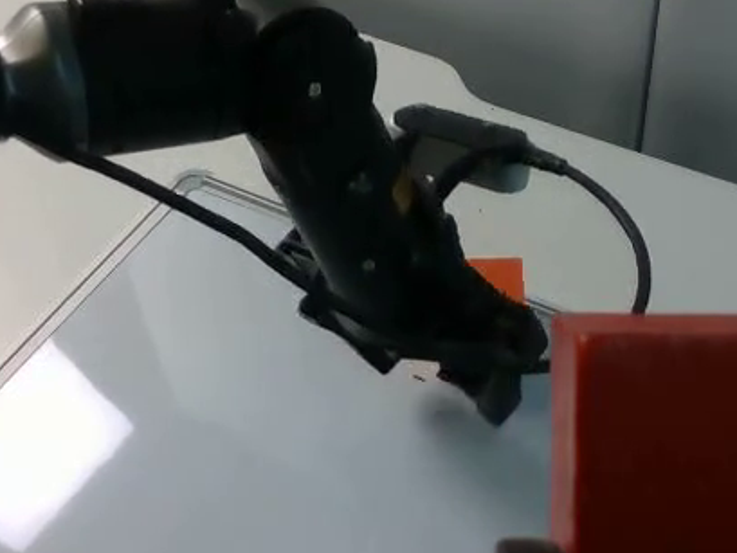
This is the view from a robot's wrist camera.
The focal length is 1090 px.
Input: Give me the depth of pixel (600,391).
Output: 10.2 cm.
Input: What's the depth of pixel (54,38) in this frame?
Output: 38.0 cm.
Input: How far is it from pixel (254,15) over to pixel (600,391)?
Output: 33.1 cm.
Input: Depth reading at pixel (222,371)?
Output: 67.2 cm.
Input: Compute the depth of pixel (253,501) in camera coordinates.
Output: 60.7 cm.
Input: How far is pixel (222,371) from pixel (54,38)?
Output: 32.4 cm.
